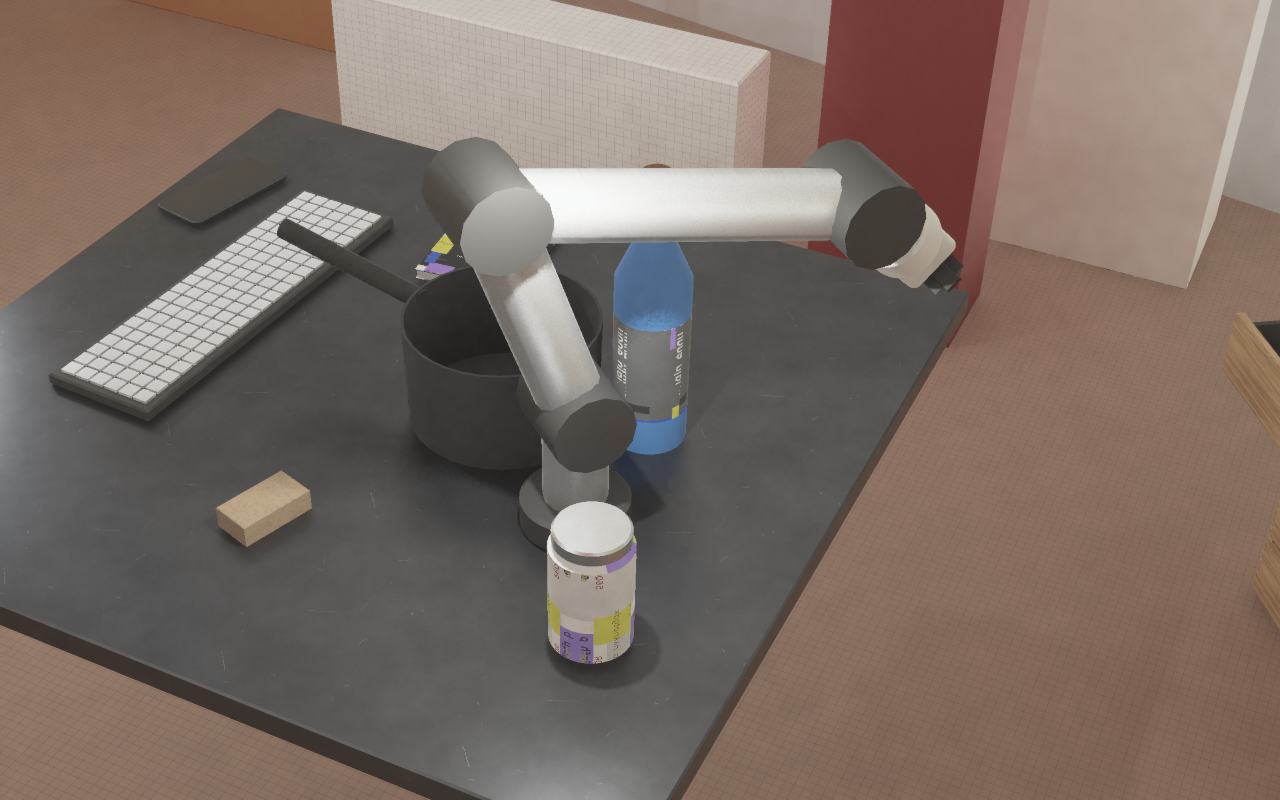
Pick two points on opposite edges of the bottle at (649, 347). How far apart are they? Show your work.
Physical span ≈ 7.3 cm
Edge pixels: (613, 346), (689, 349)
Span in pixels = sqrt((689 - 613)^2 + (349 - 346)^2) = 76 px
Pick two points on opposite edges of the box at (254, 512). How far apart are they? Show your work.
Physical span ≈ 8.3 cm
Edge pixels: (226, 530), (302, 485)
Span in pixels = sqrt((302 - 226)^2 + (530 - 485)^2) = 88 px
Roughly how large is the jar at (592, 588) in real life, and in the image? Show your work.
Physical span ≈ 14.1 cm
Edge pixels: (592, 502), (592, 663)
Span in pixels = 663 - 502 = 161 px
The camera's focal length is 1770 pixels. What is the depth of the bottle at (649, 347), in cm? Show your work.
Distance from the camera = focal length * physical span / span in pixels = 1770 * 7.3 / 76 = 170.0 cm
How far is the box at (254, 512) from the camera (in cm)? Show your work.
Distance from the camera = focal length * physical span / span in pixels = 1770 * 8.3 / 88 = 166.9 cm
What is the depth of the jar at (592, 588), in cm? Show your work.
Distance from the camera = focal length * physical span / span in pixels = 1770 * 14.1 / 161 = 155.0 cm
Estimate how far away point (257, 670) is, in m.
1.522
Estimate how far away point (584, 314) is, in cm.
181.4
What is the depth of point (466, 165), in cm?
141.4
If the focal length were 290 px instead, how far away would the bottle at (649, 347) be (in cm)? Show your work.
Distance from the camera = focal length * physical span / span in pixels = 290 * 7.3 / 76 = 27.9 cm
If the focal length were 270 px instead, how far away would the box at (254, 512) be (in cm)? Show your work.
Distance from the camera = focal length * physical span / span in pixels = 270 * 8.3 / 88 = 25.5 cm
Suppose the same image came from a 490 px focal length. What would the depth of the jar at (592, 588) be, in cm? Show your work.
Distance from the camera = focal length * physical span / span in pixels = 490 * 14.1 / 161 = 42.9 cm
